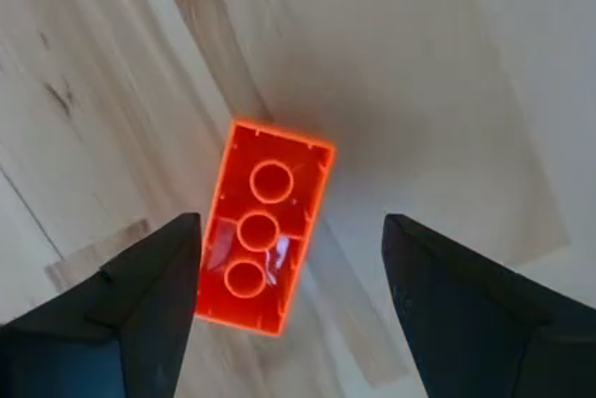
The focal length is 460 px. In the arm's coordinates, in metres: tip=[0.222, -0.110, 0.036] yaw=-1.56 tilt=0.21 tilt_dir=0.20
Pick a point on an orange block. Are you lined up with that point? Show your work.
Orange block: pixel (277, 162)
Going straight down, the gripper lands at: (295, 203)
Gap right in the picture ≈ -0.006 m
Gap up in the picture ≈ 0.013 m
Picture right, in the arm's axes = (cos(yaw), sin(yaw)) = (cos(-1.56), sin(-1.56)) = (0.011, -1.000)
Picture up, in the arm's axes = (-sin(yaw), cos(yaw)) = (1.000, 0.011)
Move = gap right × picture right + gap up × picture up = -0.006 × (0.011, -1.000) + 0.013 × (1.000, 0.011) = (0.013, 0.006) m
Target = tip + move = (0.222, -0.110) + (0.013, 0.006) = (0.235, -0.104) m
Length of the move = √(0.013² + 0.006²) = 0.014 m
Lined up (within 0.02 m)? 0.014 < 0.02, so yes
